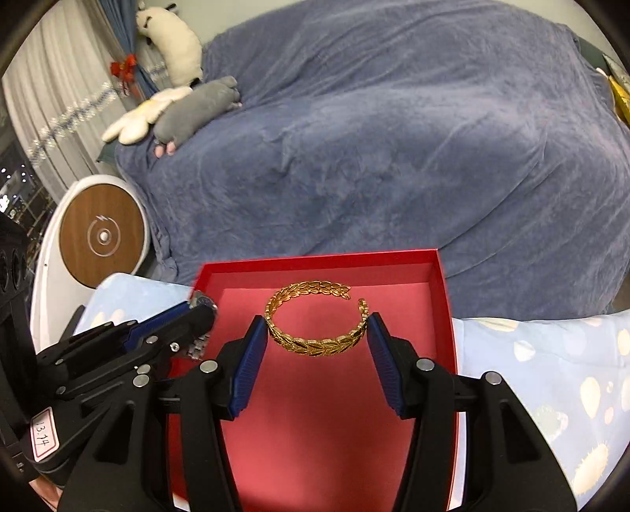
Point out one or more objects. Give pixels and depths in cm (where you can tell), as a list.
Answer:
- watch [200,303]: 14.3 cm
- red box [322,262]: 21.9 cm
- gold leaf-pattern bangle [315,320]
- round wooden disc [102,236]

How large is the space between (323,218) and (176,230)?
2.274 feet

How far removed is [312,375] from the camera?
0.641 feet

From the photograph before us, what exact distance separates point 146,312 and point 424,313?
36.7 centimetres

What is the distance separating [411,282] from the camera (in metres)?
0.221

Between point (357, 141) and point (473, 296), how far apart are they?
502 mm

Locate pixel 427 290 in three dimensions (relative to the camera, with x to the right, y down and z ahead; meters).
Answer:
(0.108, 0.034, 0.214)

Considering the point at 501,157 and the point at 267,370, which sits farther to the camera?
the point at 501,157

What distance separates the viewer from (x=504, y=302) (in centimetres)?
50.6

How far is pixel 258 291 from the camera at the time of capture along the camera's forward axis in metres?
0.267

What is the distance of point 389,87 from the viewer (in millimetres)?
620

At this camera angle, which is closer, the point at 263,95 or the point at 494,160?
the point at 494,160

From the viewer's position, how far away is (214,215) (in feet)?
2.693

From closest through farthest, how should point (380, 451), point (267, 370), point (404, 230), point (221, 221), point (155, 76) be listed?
point (380, 451), point (267, 370), point (404, 230), point (221, 221), point (155, 76)

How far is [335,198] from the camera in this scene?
627 millimetres

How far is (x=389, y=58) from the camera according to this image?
0.610 metres

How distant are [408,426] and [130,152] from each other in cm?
123.9

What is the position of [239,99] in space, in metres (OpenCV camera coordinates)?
(-0.360, -0.738, 0.935)
